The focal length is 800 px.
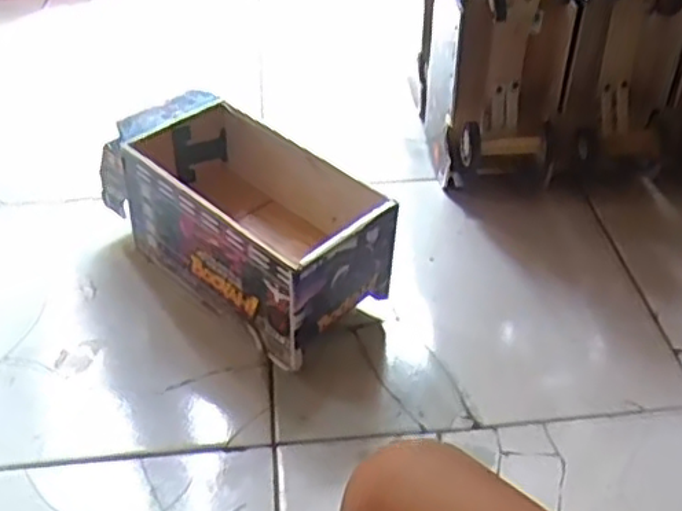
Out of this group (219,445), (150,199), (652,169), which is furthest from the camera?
(652,169)

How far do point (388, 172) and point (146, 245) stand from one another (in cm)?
38.3

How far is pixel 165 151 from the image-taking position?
805 millimetres

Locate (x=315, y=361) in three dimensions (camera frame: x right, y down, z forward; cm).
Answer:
(-2.4, 10.3, 76.9)

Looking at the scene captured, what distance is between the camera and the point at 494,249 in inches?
36.20

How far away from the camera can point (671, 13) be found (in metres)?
0.847

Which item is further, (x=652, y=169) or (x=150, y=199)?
(x=652, y=169)

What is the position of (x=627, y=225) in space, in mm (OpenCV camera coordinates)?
(348, -36, 955)

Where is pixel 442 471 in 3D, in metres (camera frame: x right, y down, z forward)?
(0.068, 0.145, 0.532)

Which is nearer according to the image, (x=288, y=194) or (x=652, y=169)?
(x=288, y=194)

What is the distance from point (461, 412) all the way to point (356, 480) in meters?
0.213

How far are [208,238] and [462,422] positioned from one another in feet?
0.946

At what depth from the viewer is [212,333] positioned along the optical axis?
2.607ft

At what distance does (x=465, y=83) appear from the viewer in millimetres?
909

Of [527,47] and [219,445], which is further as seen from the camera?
[527,47]

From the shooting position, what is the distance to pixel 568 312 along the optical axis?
0.826 metres

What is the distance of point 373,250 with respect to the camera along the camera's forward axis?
73.6cm

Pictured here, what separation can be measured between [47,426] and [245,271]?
22.5cm

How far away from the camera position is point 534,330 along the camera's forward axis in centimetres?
80.7

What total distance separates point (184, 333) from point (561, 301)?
397 millimetres

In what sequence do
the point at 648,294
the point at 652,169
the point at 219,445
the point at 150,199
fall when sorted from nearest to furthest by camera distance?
the point at 219,445
the point at 150,199
the point at 648,294
the point at 652,169

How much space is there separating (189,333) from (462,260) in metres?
0.309

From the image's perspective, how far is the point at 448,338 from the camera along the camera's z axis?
79.4 centimetres
